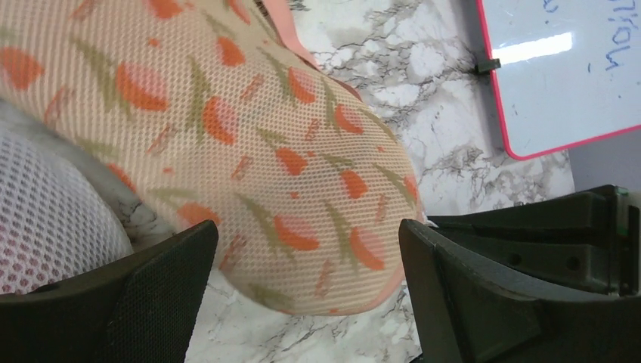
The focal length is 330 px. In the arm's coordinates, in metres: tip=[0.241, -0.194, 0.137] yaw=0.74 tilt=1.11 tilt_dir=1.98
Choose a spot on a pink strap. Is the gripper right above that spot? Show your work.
Pink strap: at (290, 35)
Going straight down, the gripper lands at: (266, 227)
Offset right in the image ≈ 0.049 m
Offset up in the image ≈ 0.171 m
Image right, in the arm's axes = (cos(yaw), sin(yaw)) = (cos(0.74), sin(0.74)) = (0.738, 0.674)
Image up, in the arm's axes = (-sin(yaw), cos(yaw)) = (-0.674, 0.738)
Move = offset right × image right + offset up × image up = 0.049 × (0.738, 0.674) + 0.171 × (-0.674, 0.738) = (-0.079, 0.159) m
Goal = tip + move = (0.241, -0.194) + (-0.079, 0.159) = (0.162, -0.035) m
Distance to move = √((-0.079)² + 0.159²) = 0.178 m
Lined up (within 0.02 m)? 0.178 ≥ 0.02, so no
